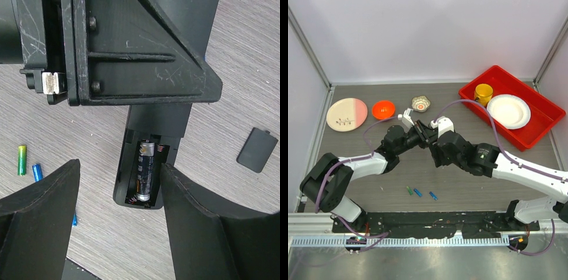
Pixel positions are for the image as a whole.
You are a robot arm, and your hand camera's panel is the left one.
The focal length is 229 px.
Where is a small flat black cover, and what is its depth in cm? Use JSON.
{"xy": [256, 150], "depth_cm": 32.1}
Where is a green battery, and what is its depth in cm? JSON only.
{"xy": [21, 160], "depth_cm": 32.7}
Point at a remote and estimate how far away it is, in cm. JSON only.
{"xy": [137, 132], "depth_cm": 14.5}
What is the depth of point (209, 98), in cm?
13.1
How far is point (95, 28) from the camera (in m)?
0.114
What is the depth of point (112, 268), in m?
0.330
